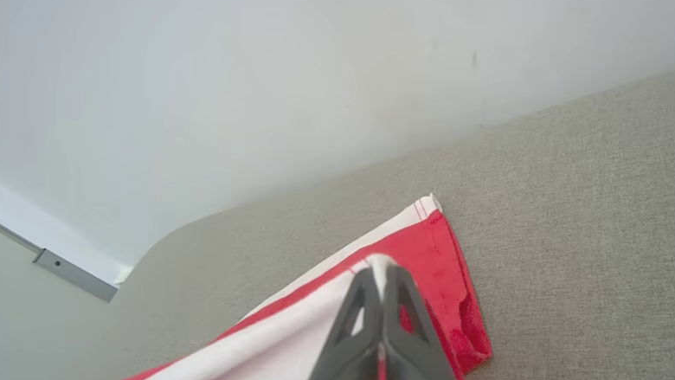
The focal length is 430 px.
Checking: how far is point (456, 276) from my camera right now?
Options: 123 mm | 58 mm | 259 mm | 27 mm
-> 259 mm
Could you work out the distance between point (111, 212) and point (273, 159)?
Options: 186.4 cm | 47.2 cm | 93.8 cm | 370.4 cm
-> 47.2 cm
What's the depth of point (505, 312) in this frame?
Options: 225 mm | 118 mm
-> 225 mm
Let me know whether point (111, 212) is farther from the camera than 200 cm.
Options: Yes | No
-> No
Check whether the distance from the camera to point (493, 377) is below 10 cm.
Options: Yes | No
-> No
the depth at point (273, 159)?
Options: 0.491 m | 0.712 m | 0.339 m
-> 0.712 m
